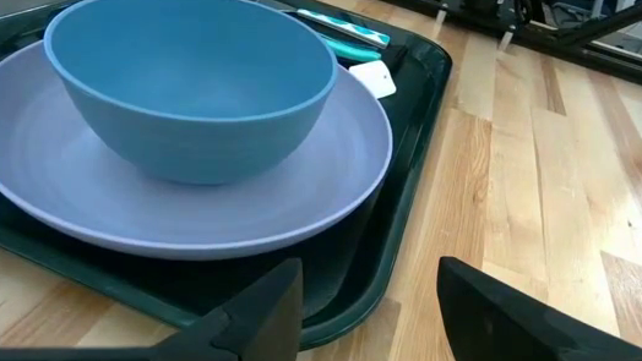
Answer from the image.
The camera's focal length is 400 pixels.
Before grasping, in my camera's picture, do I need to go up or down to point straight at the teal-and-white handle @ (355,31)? up
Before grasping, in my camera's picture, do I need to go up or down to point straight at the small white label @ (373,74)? up
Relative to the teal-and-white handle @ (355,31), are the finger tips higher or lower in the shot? lower
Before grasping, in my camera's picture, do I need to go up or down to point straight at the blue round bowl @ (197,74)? up
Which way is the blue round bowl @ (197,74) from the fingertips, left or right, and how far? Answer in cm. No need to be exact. left 11 centimetres
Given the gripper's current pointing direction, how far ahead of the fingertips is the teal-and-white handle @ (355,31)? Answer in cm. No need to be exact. around 41 centimetres
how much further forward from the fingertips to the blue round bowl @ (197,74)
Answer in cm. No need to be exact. around 21 centimetres
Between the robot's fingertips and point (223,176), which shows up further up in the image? point (223,176)
